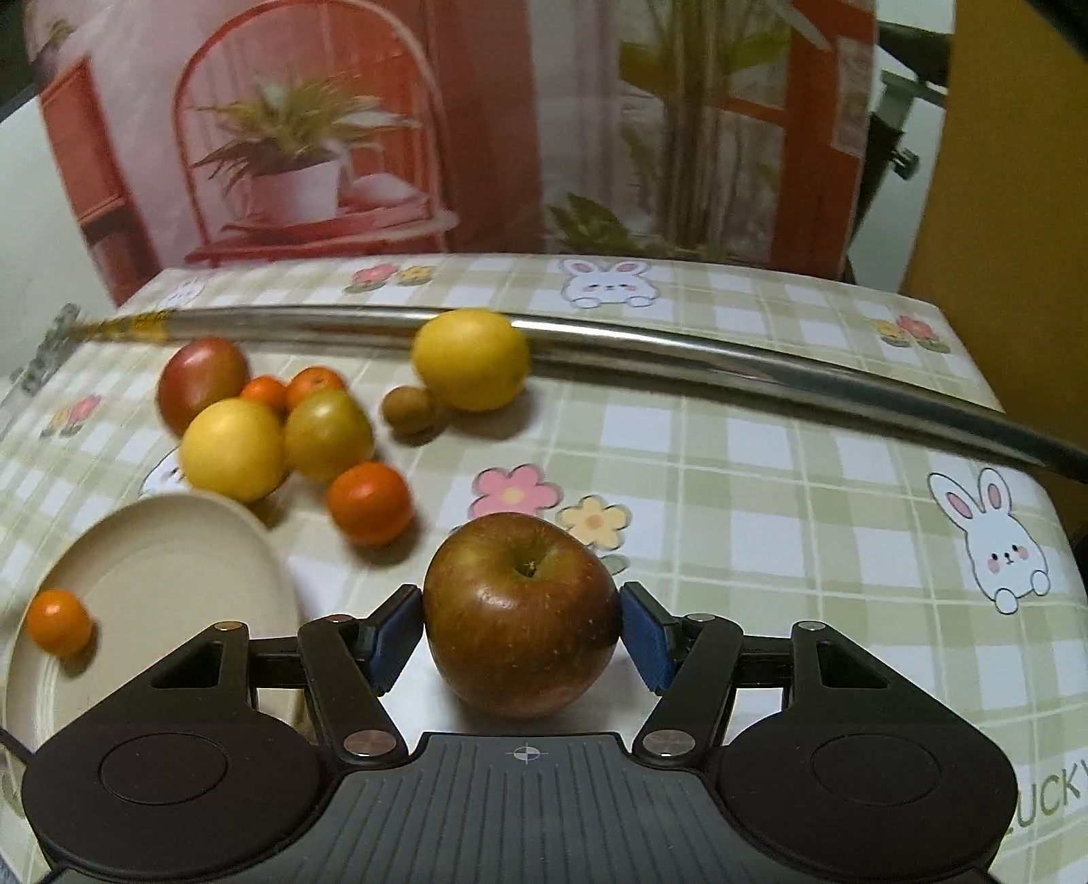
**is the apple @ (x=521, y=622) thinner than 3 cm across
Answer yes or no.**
No.

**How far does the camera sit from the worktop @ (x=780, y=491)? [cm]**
Roughly 22.1 cm.

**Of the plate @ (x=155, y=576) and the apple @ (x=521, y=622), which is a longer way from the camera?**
The plate.

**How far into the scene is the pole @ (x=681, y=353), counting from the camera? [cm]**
Roughly 25.5 cm.

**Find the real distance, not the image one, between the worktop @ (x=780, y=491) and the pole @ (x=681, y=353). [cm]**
Roughly 8.9 cm.

